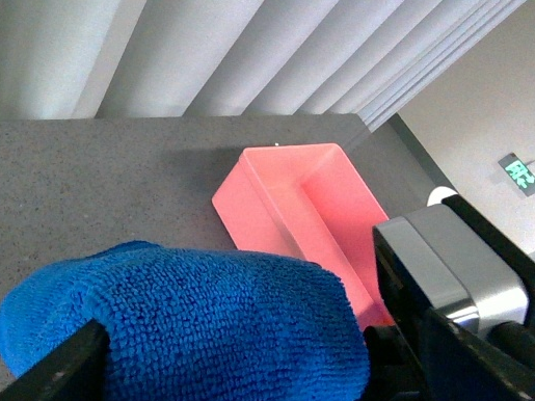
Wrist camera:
[request] What is the separation between the fingertips and the towel @ <197, 345> in centimetres?
[reply] Approximately 1.8 cm.
